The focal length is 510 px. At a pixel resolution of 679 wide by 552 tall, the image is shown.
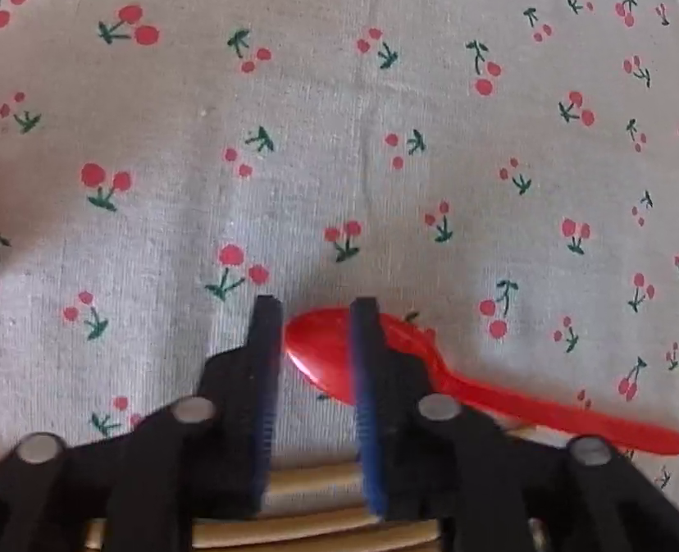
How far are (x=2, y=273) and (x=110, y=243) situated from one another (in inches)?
1.26

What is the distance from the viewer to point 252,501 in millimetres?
72

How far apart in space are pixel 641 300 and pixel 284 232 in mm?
139

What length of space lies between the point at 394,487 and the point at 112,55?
12.2 cm

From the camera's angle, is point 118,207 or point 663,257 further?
point 663,257

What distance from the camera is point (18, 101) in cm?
10.9

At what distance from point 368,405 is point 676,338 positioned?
6.46 inches

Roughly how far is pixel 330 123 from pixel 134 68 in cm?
5.6

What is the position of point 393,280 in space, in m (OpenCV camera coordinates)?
(0.015, 0.001, 0.142)

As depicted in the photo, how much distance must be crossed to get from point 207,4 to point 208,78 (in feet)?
0.074

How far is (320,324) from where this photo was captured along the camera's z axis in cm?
13.2

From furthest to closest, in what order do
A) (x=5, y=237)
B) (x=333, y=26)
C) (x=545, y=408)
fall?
(x=545, y=408), (x=333, y=26), (x=5, y=237)

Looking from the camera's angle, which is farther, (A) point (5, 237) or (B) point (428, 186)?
(B) point (428, 186)

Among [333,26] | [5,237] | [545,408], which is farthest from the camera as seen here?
[545,408]

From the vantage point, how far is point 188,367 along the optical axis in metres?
0.127

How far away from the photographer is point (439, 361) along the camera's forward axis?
5.69 inches

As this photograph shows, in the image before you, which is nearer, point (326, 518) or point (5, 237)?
point (5, 237)

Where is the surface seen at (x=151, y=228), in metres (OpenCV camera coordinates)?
(-0.048, -0.011, 0.122)

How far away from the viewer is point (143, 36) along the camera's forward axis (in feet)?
0.386

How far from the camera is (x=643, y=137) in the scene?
0.555 ft

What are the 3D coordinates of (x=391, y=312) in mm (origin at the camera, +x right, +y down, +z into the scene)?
(15, 10, 142)

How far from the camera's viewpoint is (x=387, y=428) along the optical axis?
80mm

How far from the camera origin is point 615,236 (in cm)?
16.6
